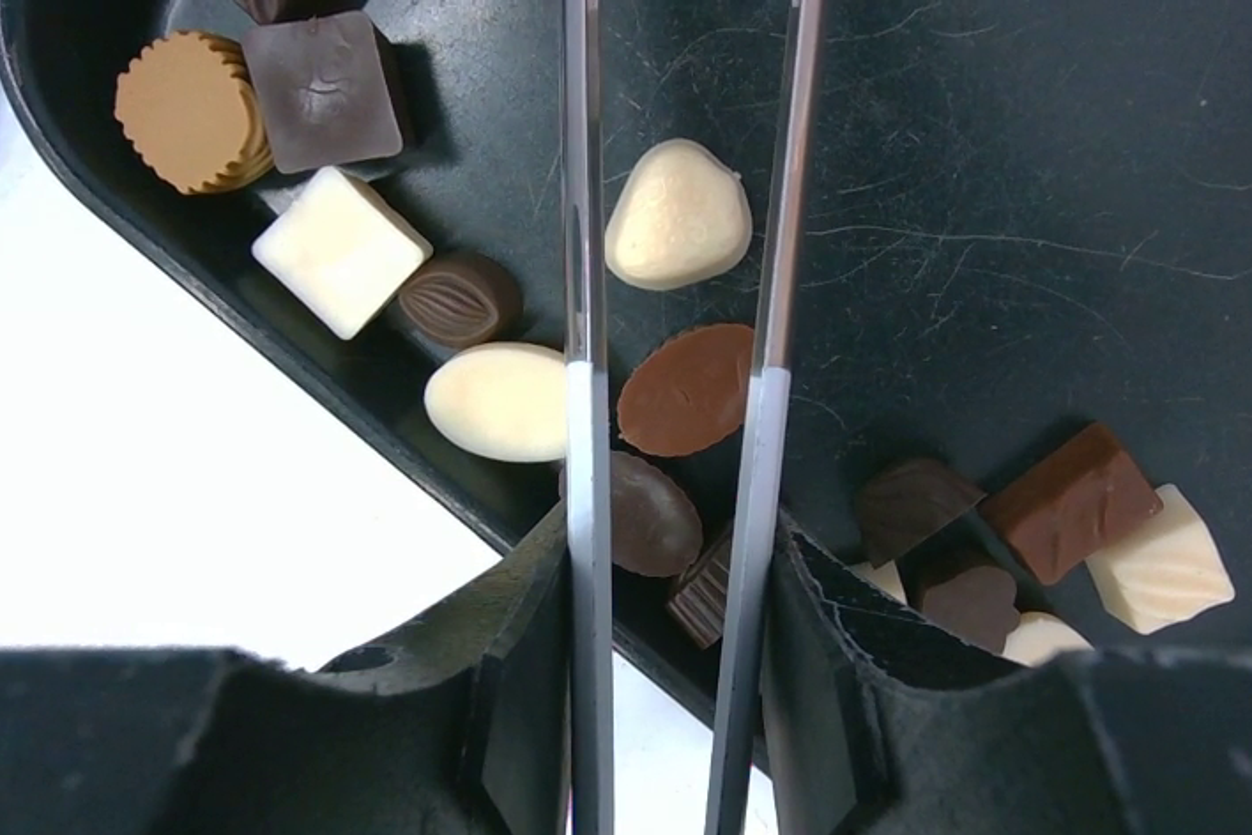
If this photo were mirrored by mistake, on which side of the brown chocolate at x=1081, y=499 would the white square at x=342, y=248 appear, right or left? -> right
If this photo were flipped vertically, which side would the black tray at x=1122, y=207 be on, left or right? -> right
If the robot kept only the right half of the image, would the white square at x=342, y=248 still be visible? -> no
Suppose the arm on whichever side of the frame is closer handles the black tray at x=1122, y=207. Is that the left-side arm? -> no
